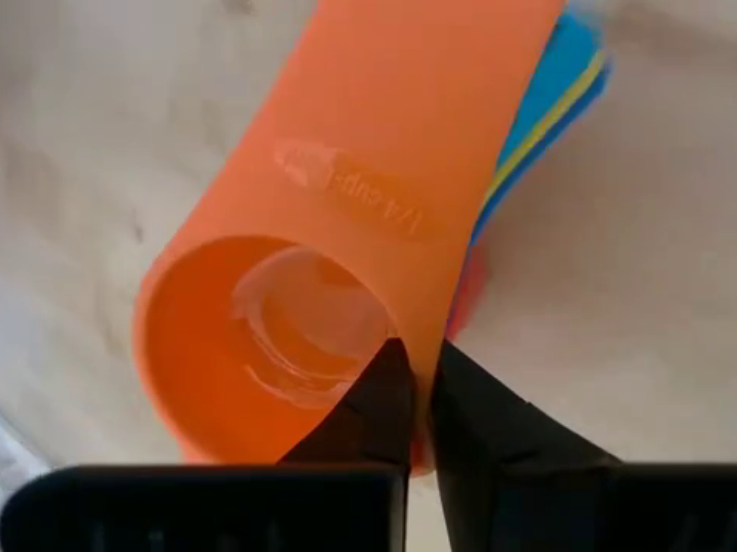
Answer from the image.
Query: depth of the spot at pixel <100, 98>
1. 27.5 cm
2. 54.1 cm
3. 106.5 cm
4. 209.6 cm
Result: 1.
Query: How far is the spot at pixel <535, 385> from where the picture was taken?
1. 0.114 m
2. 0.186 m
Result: 2.
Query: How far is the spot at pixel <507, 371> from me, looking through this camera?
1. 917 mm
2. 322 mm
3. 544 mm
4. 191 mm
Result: 4.
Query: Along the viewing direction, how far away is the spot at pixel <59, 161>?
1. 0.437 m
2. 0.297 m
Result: 2.
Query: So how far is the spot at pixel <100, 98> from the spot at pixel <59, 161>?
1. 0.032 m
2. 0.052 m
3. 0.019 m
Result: 2.
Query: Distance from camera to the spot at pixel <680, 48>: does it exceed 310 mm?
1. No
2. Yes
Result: 1.
